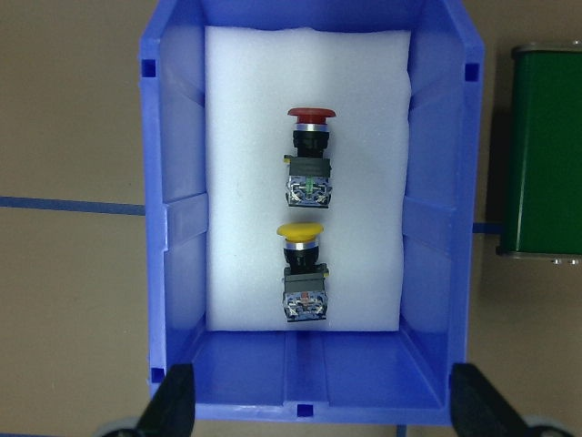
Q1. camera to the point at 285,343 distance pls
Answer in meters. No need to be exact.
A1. 0.36 m

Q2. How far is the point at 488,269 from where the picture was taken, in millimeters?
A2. 400 mm

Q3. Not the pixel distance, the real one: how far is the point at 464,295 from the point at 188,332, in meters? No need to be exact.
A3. 0.20 m

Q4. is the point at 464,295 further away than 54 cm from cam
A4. no

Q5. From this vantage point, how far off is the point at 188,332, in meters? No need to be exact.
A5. 0.32 m

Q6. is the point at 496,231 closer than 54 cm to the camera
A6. yes

